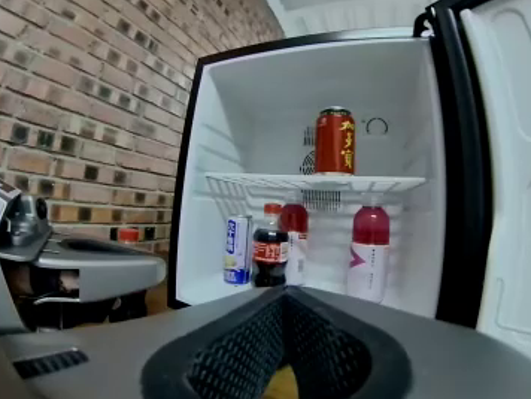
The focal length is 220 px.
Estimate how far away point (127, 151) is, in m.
0.634
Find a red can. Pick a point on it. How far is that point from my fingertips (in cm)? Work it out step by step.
Where the fingertips would meet: pixel (273, 286), depth ≈ 10.7 cm
Red can: pixel (336, 124), depth ≈ 34.5 cm
Forward = object depth - fingertip depth = 34.5 - 10.7 = 23.8 cm
Right of the fingertips ≈ 8.3 cm
Down from the fingertips ≈ -14.0 cm
Straight-line distance = √(forward² + right² + down²) = √(23.8² + 8.3² + (-14.0)²) = 28.8 cm
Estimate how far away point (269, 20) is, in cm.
141.7
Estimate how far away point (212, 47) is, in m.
0.947
